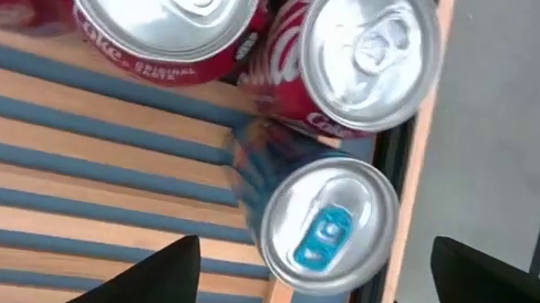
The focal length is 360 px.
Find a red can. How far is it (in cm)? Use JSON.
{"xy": [177, 35], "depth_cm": 10.4}
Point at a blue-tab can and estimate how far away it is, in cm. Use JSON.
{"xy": [318, 199], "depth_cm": 12.3}
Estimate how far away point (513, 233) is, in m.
1.366
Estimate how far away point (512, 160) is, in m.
1.277
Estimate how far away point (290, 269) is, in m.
0.127
